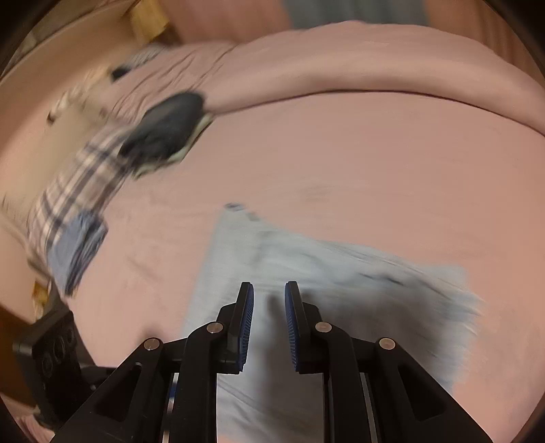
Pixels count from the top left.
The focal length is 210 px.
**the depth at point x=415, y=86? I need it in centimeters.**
Looks like 25 cm.

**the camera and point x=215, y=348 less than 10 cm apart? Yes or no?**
yes

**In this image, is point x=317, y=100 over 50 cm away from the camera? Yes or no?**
no

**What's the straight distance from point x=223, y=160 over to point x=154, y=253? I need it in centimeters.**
Approximately 19 cm.

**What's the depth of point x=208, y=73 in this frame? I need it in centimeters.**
Depth: 66 cm.

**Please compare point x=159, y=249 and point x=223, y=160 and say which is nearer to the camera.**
Going with point x=159, y=249.

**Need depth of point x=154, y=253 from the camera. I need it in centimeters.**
The depth is 27 cm.

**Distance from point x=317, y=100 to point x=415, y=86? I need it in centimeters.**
20 cm or so.

